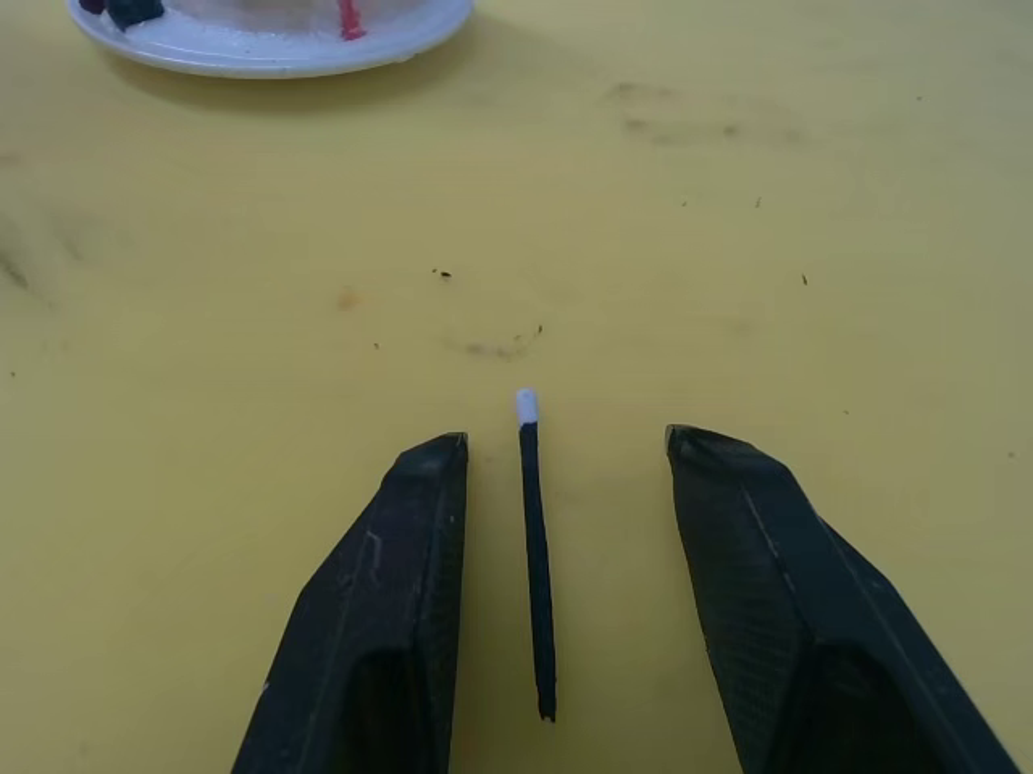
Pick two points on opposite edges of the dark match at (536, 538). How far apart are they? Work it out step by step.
True span ~ 5.4 cm
Endpoints: (526, 389), (549, 722)
Span in pixels = sqrt((549 - 526)**2 + (722 - 389)**2) = 334 px
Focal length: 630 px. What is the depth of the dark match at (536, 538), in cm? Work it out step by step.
Depth = focal length * true span / span in pixels = 630 * 5.4 / 334 = 10.2 cm
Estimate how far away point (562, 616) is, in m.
0.089
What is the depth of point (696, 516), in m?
0.088
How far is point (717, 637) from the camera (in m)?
0.079
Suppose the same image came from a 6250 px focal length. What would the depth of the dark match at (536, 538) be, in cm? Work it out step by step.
Depth = focal length * true span / span in pixels = 6250 * 5.4 / 334 = 101.0 cm
